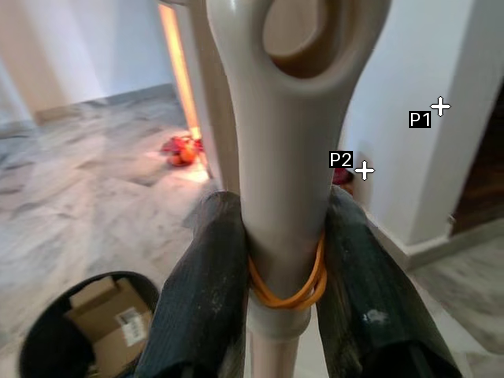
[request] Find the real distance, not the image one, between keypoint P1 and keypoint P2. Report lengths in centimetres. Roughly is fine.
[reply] 34 cm
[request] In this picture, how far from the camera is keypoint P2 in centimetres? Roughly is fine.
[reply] 105 cm
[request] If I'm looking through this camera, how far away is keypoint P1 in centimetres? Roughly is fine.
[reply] 75 cm
